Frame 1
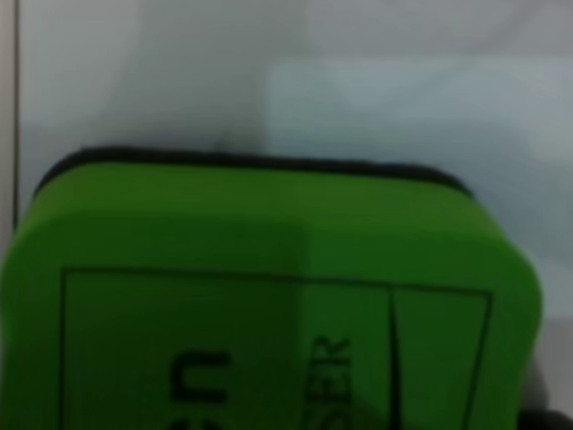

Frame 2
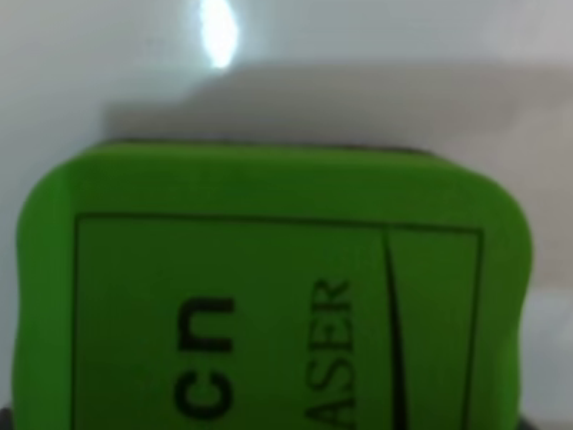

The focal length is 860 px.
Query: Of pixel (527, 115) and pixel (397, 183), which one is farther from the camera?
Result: pixel (527, 115)
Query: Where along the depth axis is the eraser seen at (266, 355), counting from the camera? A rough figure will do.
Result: roughly 9 centimetres
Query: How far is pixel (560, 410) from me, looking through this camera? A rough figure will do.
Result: roughly 12 centimetres
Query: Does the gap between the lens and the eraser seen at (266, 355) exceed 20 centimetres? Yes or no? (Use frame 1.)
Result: no
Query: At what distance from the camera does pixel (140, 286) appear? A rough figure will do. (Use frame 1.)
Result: roughly 9 centimetres
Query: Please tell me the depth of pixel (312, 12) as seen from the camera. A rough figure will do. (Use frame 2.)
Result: roughly 11 centimetres
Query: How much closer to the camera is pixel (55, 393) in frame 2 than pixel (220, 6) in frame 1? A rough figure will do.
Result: 2 centimetres
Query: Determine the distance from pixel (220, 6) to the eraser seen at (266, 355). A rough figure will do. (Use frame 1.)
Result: roughly 4 centimetres
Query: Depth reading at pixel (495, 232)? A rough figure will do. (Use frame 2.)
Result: roughly 9 centimetres
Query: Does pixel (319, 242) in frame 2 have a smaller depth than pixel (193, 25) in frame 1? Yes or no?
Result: yes
